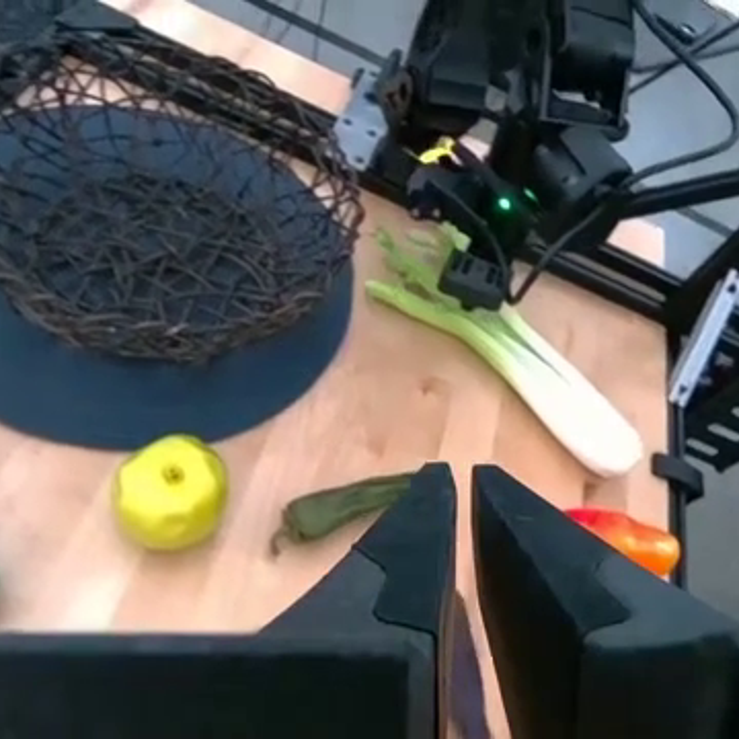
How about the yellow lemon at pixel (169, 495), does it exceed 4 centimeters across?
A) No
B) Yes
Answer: B
